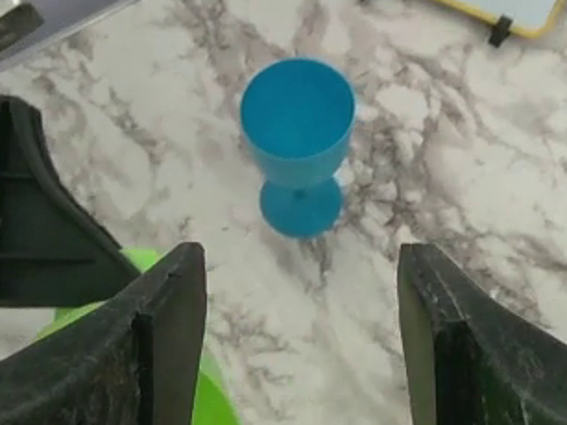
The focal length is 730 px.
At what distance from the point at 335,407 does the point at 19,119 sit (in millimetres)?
358

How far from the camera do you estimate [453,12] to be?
74.0 centimetres

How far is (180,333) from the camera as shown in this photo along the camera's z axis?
0.12 meters

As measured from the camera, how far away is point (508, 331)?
0.309 ft

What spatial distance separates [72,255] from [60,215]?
0.068ft

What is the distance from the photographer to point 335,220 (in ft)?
2.15

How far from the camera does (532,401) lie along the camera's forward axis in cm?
6.8

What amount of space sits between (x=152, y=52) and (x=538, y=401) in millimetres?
712

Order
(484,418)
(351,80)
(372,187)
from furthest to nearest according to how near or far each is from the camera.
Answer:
(351,80) > (372,187) > (484,418)

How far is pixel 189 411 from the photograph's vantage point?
132 millimetres

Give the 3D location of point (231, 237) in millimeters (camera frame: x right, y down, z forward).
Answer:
(-45, 21, 656)

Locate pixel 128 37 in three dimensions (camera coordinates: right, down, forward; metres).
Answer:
(-0.158, -0.179, 0.747)

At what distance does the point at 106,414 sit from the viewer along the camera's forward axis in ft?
0.27

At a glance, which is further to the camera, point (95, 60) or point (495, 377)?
point (95, 60)

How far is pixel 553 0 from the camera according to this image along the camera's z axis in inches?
26.88

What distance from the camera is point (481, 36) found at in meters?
0.73

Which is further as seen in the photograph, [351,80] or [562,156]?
[351,80]

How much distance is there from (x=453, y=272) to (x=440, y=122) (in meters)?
0.59

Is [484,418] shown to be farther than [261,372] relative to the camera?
No

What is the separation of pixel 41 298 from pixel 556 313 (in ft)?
1.42

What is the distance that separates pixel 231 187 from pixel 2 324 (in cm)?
22.6

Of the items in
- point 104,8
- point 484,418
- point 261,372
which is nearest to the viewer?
point 484,418

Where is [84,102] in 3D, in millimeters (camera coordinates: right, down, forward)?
(-194, -108, 720)
